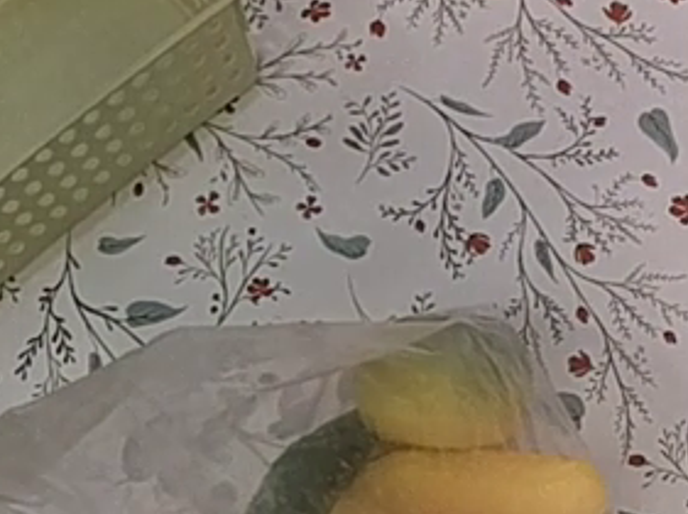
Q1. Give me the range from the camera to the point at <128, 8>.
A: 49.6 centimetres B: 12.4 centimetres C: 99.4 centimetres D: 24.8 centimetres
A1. A

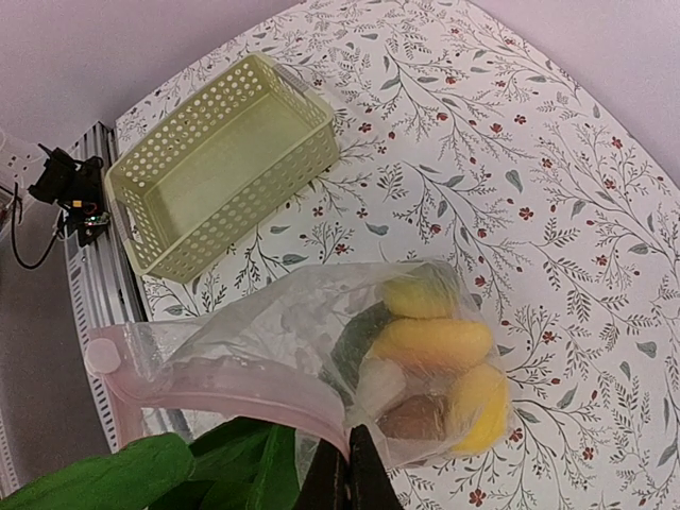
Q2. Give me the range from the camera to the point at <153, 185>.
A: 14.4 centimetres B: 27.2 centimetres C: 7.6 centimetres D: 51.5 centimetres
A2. D

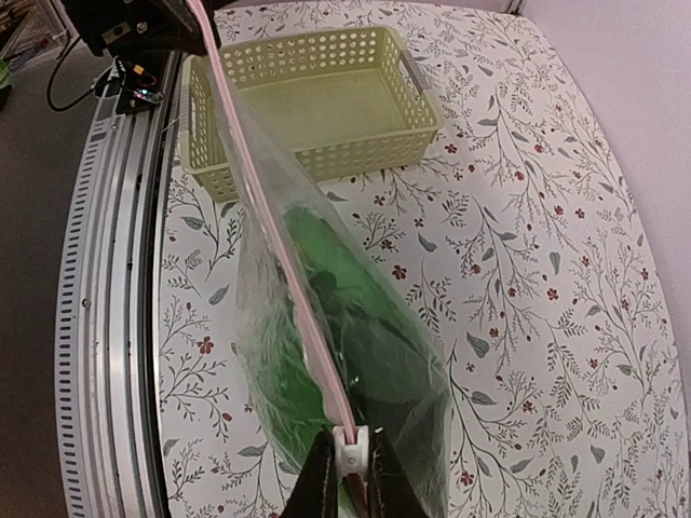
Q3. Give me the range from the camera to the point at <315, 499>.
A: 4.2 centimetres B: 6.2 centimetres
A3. B

